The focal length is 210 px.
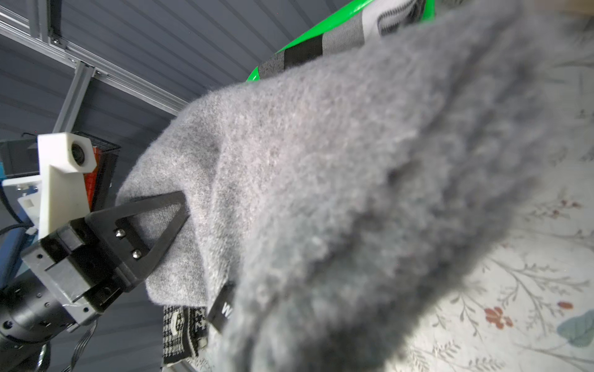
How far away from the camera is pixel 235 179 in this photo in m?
0.14

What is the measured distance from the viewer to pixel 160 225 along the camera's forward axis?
7.37 inches

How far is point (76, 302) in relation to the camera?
0.14m

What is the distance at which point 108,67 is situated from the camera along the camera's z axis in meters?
0.60

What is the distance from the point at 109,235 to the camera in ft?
0.55

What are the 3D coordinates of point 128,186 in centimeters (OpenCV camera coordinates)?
(-14.9, 0.3, 19.3)

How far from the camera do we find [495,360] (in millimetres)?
206

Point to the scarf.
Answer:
(354,161)

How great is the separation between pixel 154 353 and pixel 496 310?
837 mm

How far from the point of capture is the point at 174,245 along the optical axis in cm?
18.6

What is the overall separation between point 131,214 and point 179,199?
0.124ft

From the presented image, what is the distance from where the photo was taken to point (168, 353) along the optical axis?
553mm

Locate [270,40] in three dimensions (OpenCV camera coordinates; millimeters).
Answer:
(-44, -315, 493)

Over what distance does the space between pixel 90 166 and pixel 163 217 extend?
8.7 centimetres

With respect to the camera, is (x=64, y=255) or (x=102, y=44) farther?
(x=102, y=44)

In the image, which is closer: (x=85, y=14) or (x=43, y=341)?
(x=43, y=341)

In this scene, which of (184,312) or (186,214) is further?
(184,312)

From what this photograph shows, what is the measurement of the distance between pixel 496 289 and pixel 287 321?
27.1 cm
